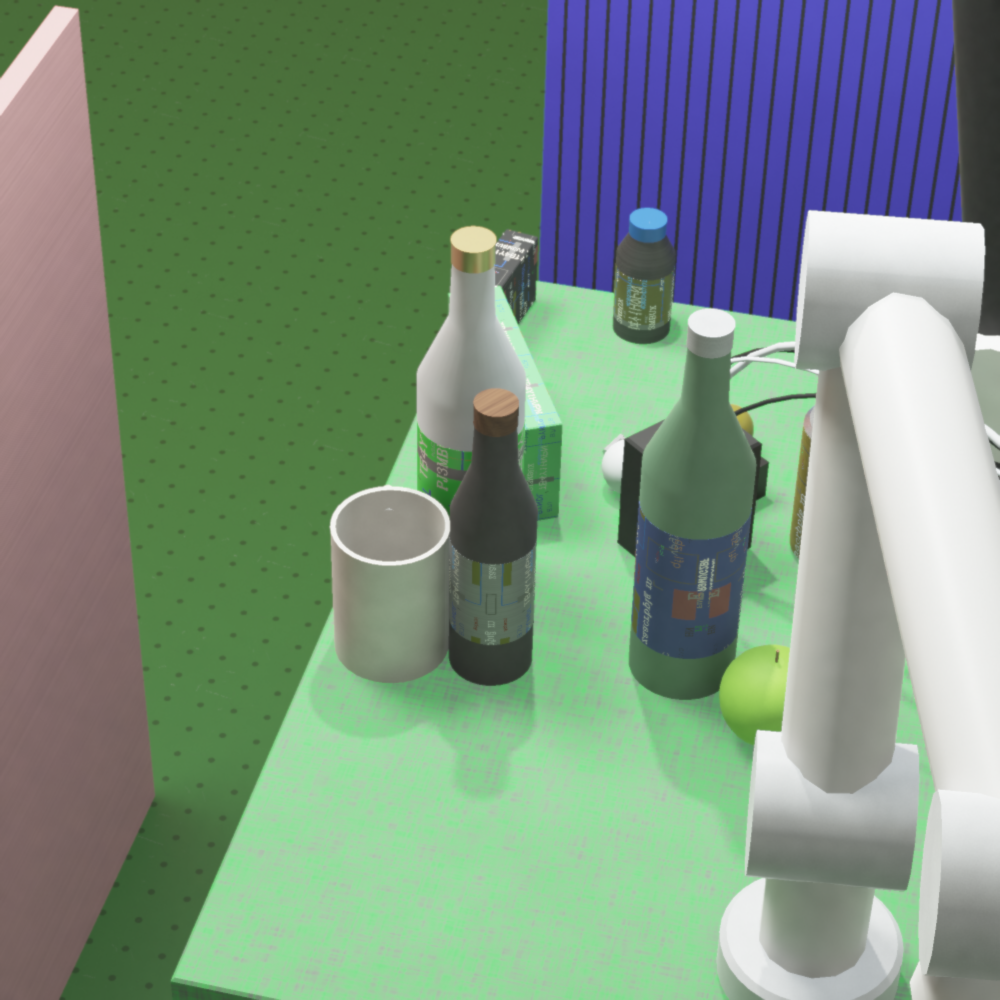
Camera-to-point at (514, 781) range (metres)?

1.76 metres

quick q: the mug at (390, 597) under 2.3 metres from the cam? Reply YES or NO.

YES

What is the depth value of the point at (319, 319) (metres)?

3.42 metres

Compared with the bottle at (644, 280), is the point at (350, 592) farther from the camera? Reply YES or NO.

NO

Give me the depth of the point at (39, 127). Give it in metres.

2.12 metres

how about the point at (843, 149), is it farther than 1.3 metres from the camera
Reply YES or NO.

YES

